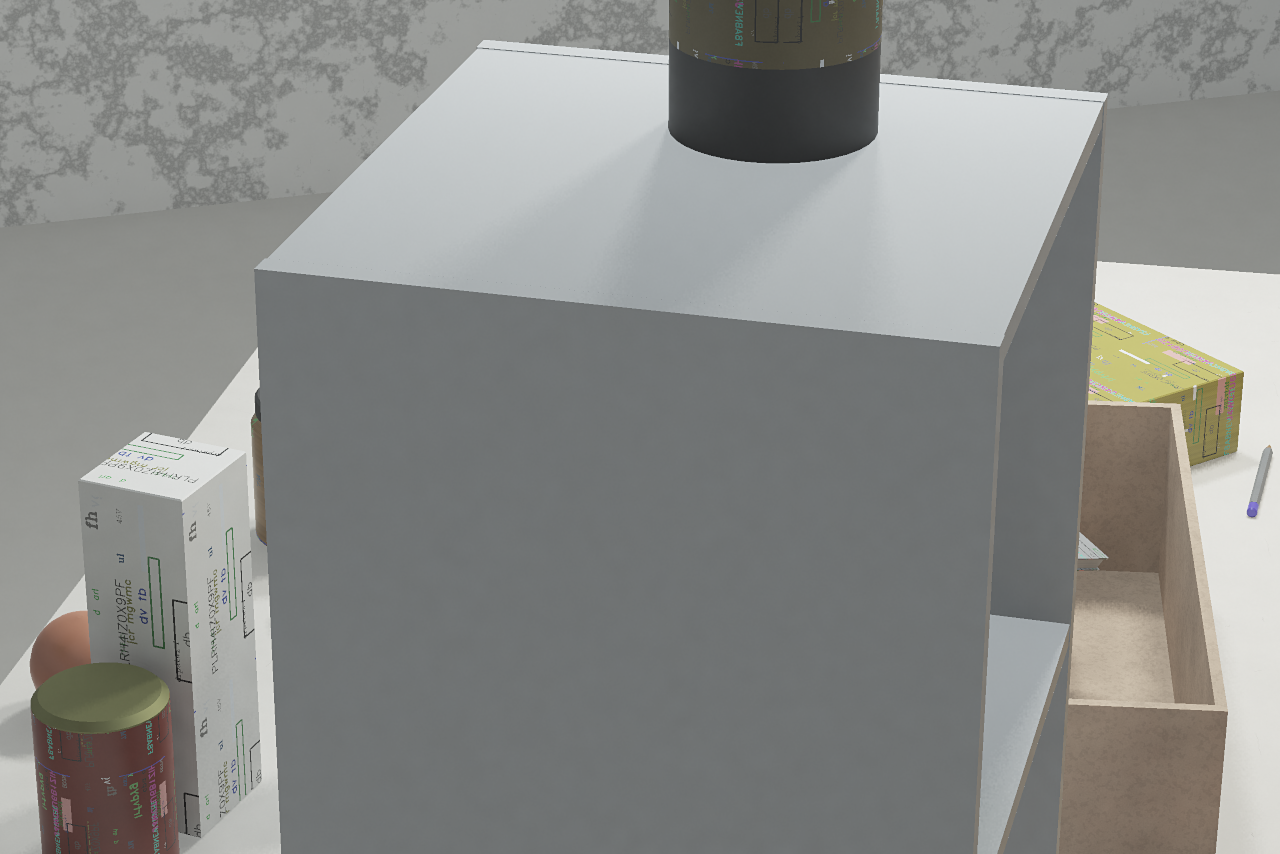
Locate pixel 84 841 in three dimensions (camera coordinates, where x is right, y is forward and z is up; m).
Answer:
(-0.297, 1.791, -0.222)

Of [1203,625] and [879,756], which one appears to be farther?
[1203,625]

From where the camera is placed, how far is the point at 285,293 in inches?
49.42

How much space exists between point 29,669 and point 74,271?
10.028 feet

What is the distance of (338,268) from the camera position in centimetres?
125.5

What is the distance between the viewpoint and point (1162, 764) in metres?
1.78

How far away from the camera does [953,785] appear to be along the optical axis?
4.154 ft

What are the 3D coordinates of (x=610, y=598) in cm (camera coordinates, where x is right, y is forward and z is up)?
(-1.1, 127.2, -6.5)

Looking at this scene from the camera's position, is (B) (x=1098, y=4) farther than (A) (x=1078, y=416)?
Yes

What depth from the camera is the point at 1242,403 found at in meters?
2.42

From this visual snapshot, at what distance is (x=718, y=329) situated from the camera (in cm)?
121.5

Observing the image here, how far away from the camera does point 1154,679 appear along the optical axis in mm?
2035

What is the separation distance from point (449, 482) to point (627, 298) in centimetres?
10.4

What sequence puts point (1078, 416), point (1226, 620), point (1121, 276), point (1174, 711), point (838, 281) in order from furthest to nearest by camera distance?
point (1121, 276) > point (1226, 620) > point (1174, 711) > point (1078, 416) > point (838, 281)

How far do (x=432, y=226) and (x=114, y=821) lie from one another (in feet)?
1.97

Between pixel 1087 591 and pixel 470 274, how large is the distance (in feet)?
3.18

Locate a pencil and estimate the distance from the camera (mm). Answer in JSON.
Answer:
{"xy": [1259, 482], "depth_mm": 2283}

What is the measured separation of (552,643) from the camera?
1.29 meters
